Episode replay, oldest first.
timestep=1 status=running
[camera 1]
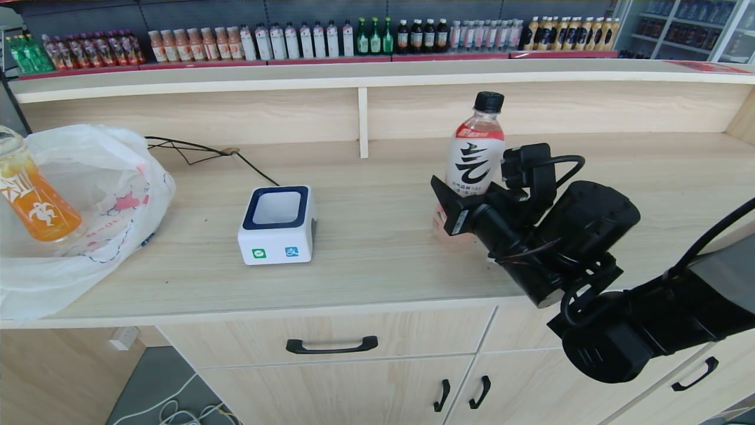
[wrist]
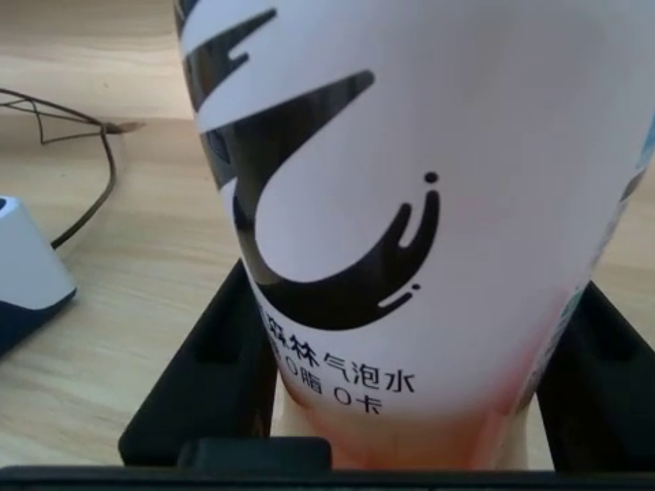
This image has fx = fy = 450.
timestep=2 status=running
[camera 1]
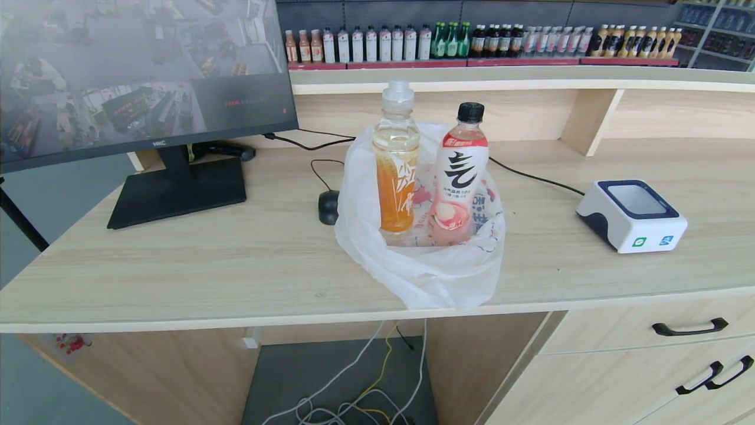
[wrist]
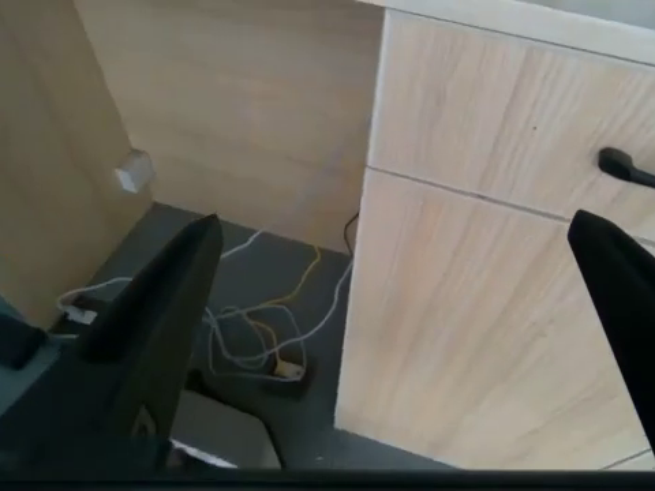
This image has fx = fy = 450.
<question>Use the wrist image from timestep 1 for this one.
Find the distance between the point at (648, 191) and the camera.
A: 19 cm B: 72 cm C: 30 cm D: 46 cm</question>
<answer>C</answer>
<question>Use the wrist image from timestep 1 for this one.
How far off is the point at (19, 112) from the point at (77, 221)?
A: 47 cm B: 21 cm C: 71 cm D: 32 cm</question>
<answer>A</answer>
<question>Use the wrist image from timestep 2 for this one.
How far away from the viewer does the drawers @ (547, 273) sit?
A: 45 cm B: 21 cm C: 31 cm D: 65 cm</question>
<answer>A</answer>
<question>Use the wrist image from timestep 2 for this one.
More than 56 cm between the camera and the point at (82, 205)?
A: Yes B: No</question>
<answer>A</answer>
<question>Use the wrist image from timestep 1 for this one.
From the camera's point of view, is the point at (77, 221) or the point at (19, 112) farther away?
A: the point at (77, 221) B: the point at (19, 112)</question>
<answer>B</answer>
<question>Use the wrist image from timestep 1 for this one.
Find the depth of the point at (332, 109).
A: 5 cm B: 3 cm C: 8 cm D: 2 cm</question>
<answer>A</answer>
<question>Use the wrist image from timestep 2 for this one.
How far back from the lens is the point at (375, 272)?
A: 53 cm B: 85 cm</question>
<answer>A</answer>
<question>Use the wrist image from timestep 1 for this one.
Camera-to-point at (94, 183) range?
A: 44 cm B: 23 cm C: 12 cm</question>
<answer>A</answer>
